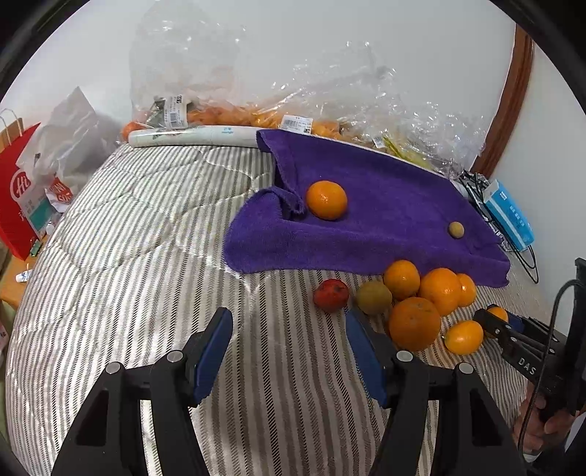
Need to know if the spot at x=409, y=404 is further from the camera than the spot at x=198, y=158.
No.

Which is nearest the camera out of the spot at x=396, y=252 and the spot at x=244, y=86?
It looks like the spot at x=396, y=252 is nearer.

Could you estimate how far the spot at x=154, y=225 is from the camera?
187 millimetres or so.

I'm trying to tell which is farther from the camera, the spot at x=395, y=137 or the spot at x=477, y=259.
the spot at x=395, y=137

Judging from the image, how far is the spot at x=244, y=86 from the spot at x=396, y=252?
The distance is about 394 millimetres.

